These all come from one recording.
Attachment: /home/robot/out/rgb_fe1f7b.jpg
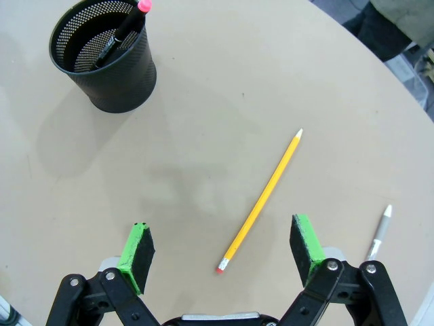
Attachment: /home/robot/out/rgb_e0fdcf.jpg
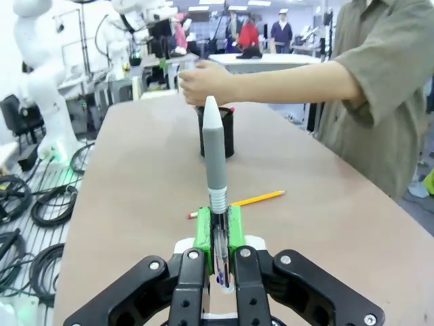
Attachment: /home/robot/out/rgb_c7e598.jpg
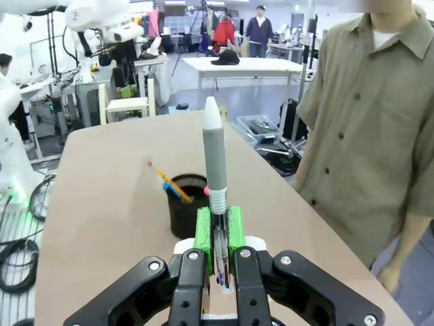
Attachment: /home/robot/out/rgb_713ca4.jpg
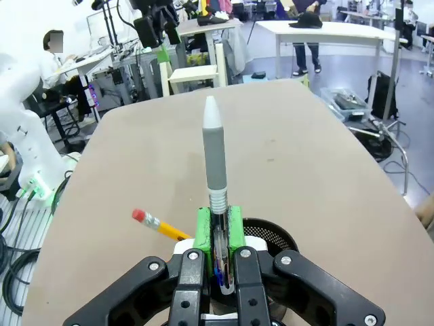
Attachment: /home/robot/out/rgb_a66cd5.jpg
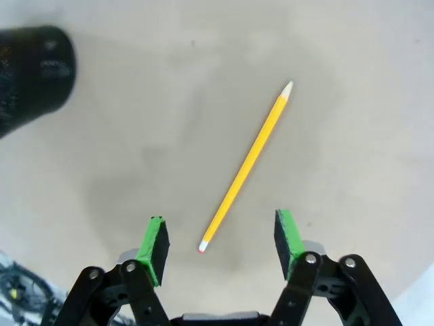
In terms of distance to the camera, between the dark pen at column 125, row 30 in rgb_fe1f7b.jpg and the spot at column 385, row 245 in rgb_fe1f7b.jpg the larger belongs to the spot at column 385, row 245 in rgb_fe1f7b.jpg.
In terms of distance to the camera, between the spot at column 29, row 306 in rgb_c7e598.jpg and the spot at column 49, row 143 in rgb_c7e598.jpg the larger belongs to the spot at column 49, row 143 in rgb_c7e598.jpg.
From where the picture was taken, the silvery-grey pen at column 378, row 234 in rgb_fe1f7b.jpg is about 26.8 cm away.
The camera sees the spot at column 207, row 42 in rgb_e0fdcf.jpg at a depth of 492.5 cm.
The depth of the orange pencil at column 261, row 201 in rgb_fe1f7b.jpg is 24.9 cm.
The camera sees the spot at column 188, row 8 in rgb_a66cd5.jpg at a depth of 14.7 cm.
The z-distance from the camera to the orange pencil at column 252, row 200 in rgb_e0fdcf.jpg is 41.9 cm.
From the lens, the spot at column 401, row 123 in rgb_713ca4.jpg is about 192.6 cm away.
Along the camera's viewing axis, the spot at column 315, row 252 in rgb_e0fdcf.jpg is 31.6 cm out.
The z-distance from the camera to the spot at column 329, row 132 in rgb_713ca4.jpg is 45.8 cm.
